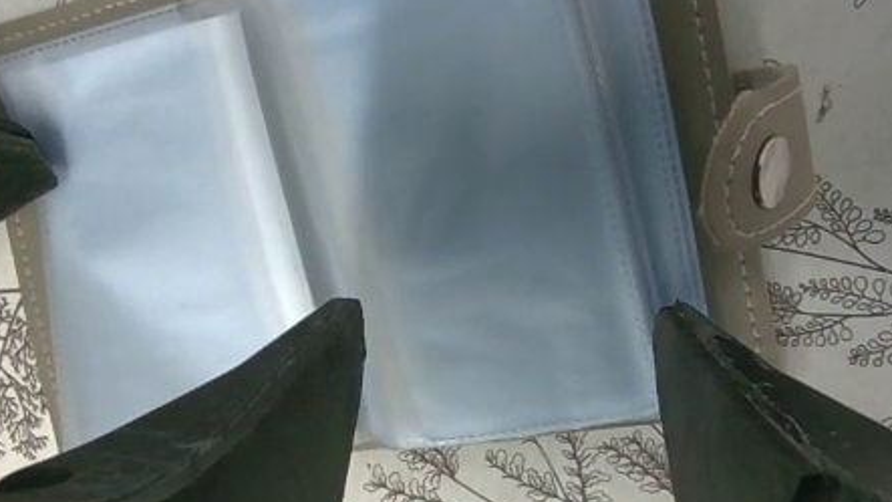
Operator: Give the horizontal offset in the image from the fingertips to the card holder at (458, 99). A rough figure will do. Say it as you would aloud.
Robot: left: nine millimetres
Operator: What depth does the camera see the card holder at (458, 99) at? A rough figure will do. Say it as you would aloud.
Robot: one hundred fifty-five millimetres
